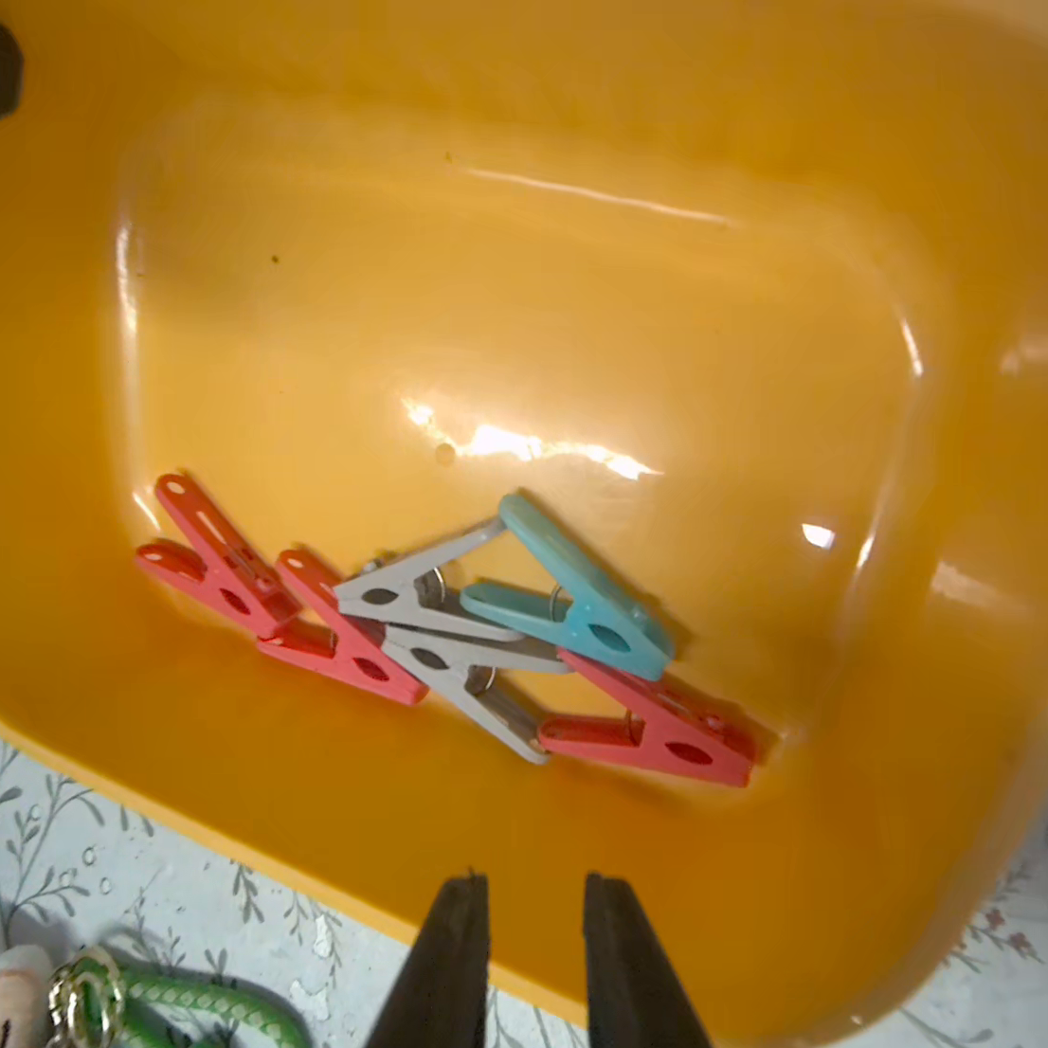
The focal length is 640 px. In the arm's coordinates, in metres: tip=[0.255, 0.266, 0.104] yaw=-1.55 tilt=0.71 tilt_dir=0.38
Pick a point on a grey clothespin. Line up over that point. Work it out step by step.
Grey clothespin: pixel (456, 665)
Where the gripper would land: (619, 825)
Offset right in the image ≈ -0.044 m
Offset up in the image ≈ 0.038 m
Image right, in the arm's axes = (cos(yaw), sin(yaw)) = (cos(-1.55), sin(-1.55)) = (0.021, -1.000)
Image up, in the arm's axes = (-sin(yaw), cos(yaw)) = (1.000, 0.021)
Move = offset right × image right + offset up × image up = -0.044 × (0.021, -1.000) + 0.038 × (1.000, 0.021) = (0.037, 0.045) m
New position = tip + move = (0.255, 0.266) + (0.037, 0.045) = (0.292, 0.311) m
Length of the move = √(0.037² + 0.045²) = 0.058 m
Lined up before moving (within 0.02 m)? 0.058 ≥ 0.02, so no
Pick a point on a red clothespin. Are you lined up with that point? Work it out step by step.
Red clothespin: pixel (683, 740)
Where the gripper would land: (619, 825)
Offset right in the image ≈ 0.016 m
Offset up in the image ≈ 0.021 m
Image right, in the arm's axes = (cos(yaw), sin(yaw)) = (cos(-1.55), sin(-1.55)) = (0.021, -1.000)
Image up, in the arm's axes = (-sin(yaw), cos(yaw)) = (1.000, 0.021)
Move = offset right × image right + offset up × image up = 0.016 × (0.021, -1.000) + 0.021 × (1.000, 0.021) = (0.021, -0.016) m
New position = tip + move = (0.255, 0.266) + (0.021, -0.016) = (0.276, 0.250) m
Length of the move = √(0.021² + (-0.016)²) = 0.026 m
Lined up (within 0.02 m)? 0.026 ≥ 0.02, so no
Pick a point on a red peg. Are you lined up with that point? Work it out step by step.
Red peg: pixel (342, 649)
Where the gripper would land: (619, 825)
Offset right in the image ≈ -0.080 m
Offset up in the image ≈ 0.043 m
Image right, in the arm's axes = (cos(yaw), sin(yaw)) = (cos(-1.55), sin(-1.55)) = (0.021, -1.000)
Image up, in the arm's axes = (-sin(yaw), cos(yaw)) = (1.000, 0.021)
Move = offset right × image right + offset up × image up = -0.080 × (0.021, -1.000) + 0.043 × (1.000, 0.021) = (0.041, 0.081) m
New position = tip + move = (0.255, 0.266) + (0.041, 0.081) = (0.296, 0.347) m
Length of the move = √(0.041² + 0.081²) = 0.091 m
Lined up (within 0.02 m)? 0.091 ≥ 0.02, so no
